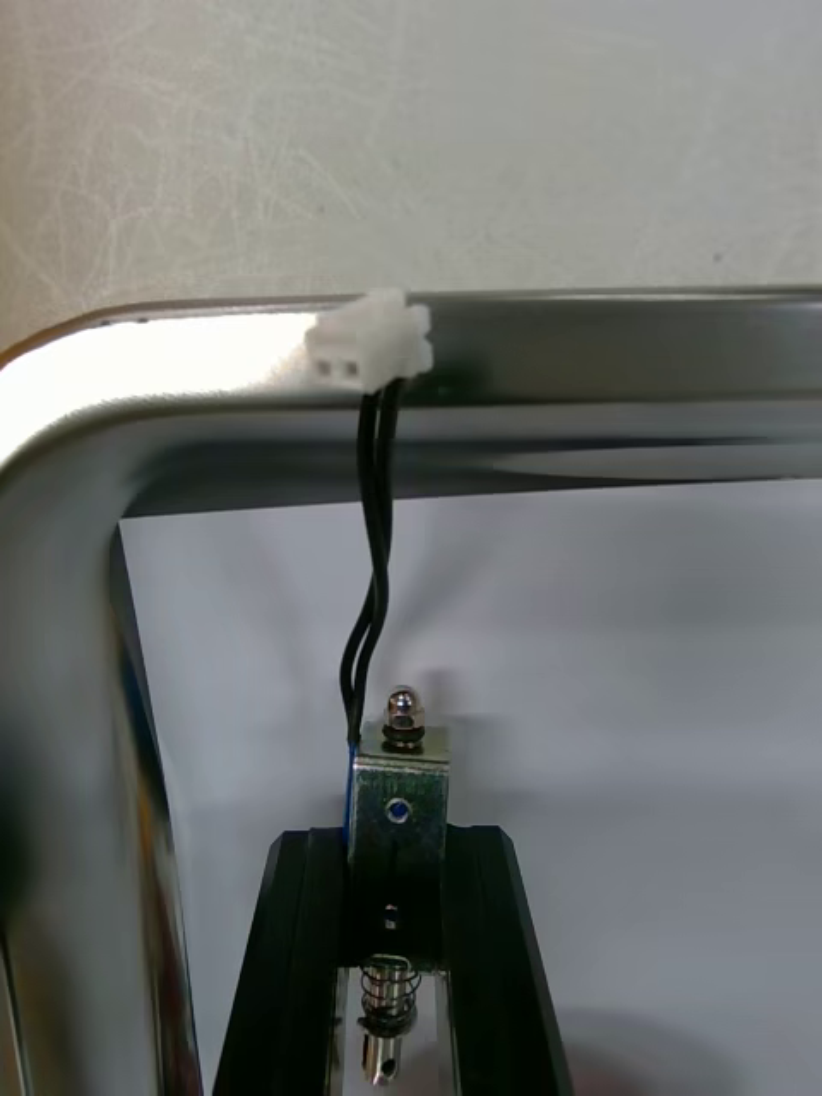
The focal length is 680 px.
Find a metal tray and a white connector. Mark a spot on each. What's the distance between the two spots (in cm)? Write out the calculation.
Metal tray: pixel (565, 326), depth: about 7.0 cm
White connector: pixel (374, 343), depth: about 7.0 cm
Difference in the image plane: about 2.0 cm
Depth difference = 7.0 - 7.0 = 0.0 cm
Total distance = sqrt(difference in the image plane^2 + depth difference^2) = sqrt(2.0^2 + 0.0^2) = 2.0 cm
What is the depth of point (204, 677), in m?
0.106
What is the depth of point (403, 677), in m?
0.107
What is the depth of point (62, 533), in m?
0.089
